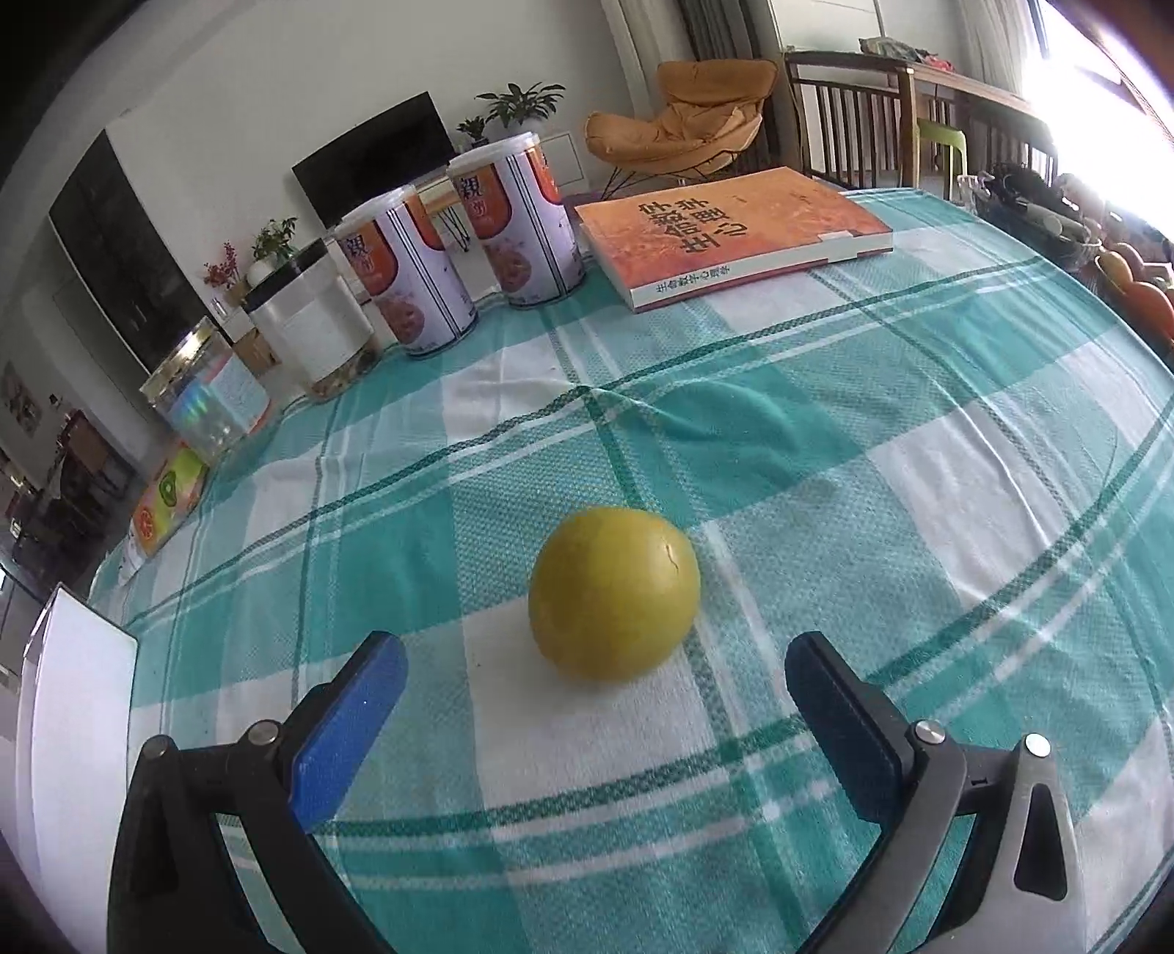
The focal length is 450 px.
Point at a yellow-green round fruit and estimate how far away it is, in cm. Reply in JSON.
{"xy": [613, 593], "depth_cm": 11.1}
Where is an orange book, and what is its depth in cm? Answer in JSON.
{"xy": [734, 228], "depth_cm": 24.9}
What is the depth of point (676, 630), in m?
0.117
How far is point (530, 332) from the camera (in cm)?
27.6
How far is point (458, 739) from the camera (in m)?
0.138
